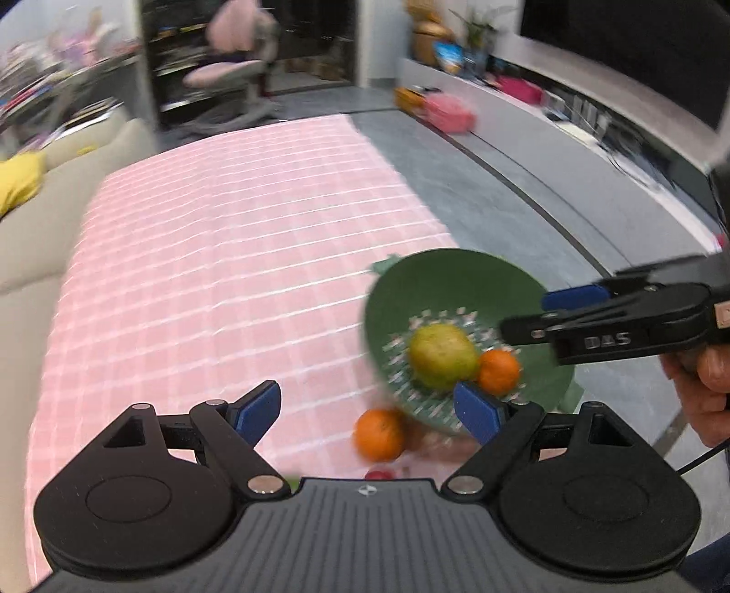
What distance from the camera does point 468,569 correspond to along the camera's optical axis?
0.125 feet

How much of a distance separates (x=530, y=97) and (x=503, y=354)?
1829 millimetres

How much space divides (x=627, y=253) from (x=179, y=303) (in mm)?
1553

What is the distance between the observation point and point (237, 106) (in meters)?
1.88

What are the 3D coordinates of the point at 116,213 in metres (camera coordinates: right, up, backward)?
(-0.508, 0.185, -0.536)

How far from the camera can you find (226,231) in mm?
480

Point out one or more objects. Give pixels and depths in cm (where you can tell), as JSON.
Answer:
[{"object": "orange", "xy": [498, 372], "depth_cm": 29.8}, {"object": "yellow-green fruit", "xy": [441, 356], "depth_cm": 28.6}, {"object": "green colander bowl", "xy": [456, 283], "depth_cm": 36.2}, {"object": "small red fruit", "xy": [379, 475]}]

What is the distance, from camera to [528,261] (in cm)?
108.0

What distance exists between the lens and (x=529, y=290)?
322mm

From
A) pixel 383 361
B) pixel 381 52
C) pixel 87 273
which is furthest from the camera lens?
pixel 381 52

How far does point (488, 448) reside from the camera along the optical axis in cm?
7.3

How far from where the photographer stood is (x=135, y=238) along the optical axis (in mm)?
478

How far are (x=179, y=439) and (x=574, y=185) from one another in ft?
5.53

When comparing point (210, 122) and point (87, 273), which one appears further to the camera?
point (210, 122)

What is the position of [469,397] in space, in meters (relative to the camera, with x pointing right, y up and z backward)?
(0.039, -0.035, -0.122)

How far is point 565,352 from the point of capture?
0.15 meters

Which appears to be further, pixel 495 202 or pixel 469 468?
pixel 495 202

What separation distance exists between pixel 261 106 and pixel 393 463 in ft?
7.18
